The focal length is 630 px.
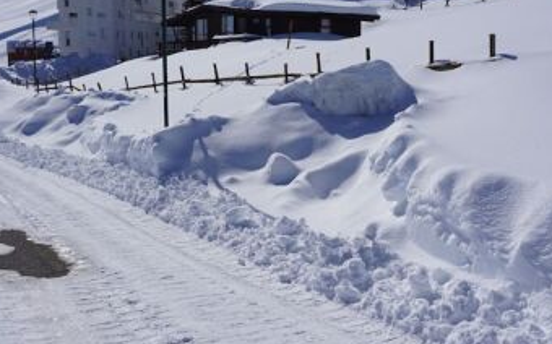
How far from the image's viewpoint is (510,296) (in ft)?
24.0

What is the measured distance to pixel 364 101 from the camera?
15062 millimetres

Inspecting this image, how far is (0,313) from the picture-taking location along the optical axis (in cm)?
779

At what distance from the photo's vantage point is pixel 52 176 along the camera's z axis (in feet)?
60.8

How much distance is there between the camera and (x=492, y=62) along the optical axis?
1676cm

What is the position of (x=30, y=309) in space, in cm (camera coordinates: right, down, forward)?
(-309, 172, 795)

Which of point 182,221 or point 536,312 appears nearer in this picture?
point 536,312

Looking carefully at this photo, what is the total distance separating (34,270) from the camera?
957 centimetres

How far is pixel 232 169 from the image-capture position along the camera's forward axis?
48.0 ft

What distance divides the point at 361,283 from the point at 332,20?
4137 centimetres

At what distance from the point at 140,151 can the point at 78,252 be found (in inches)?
269

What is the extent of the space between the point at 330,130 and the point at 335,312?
296 inches

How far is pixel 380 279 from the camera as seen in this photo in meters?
8.46

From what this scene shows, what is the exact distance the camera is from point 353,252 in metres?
9.24

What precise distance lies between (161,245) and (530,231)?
577cm

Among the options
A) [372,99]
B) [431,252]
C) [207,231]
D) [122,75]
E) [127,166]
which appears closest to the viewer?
[431,252]

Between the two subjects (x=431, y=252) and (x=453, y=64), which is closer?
(x=431, y=252)

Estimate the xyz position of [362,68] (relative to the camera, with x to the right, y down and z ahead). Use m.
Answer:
(2.09, -2.49, 15.27)

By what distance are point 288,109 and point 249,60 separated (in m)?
18.8

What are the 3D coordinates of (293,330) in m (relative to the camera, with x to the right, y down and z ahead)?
(0.19, 1.77, 7.21)

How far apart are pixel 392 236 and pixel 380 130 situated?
4894mm

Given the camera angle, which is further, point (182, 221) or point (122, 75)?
point (122, 75)

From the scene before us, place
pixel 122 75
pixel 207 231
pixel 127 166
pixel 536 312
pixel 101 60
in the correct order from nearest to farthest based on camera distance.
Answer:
pixel 536 312, pixel 207 231, pixel 127 166, pixel 122 75, pixel 101 60
